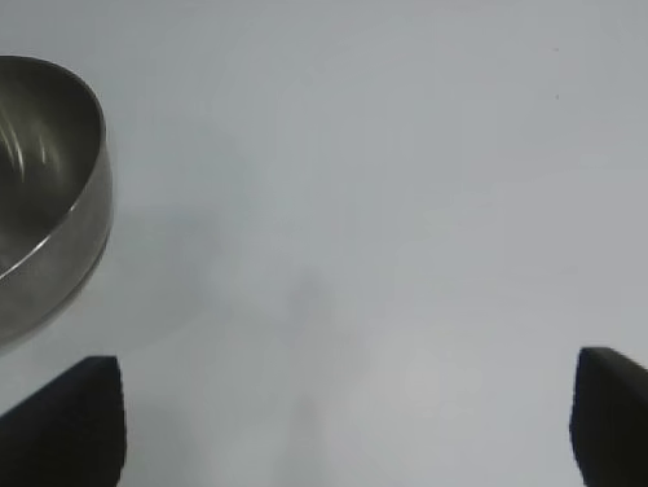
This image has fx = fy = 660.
the surface at column 317, row 374 ↔ the surface at column 137, row 337 distance (meters): 0.108
the surface at column 492, row 3 camera range (meters): 0.573
depth of the surface at column 317, row 374 (meters): 0.366
farther from lens, the surface at column 36, row 196 or the surface at column 137, row 337: surface at column 36, row 196
farther object (the surface at column 67, row 40 | the surface at column 321, row 156): surface at column 67, row 40
the surface at column 405, row 431 camera distance (meters): 0.342
the surface at column 67, row 40 → the surface at column 36, row 196 length (meters): 0.195
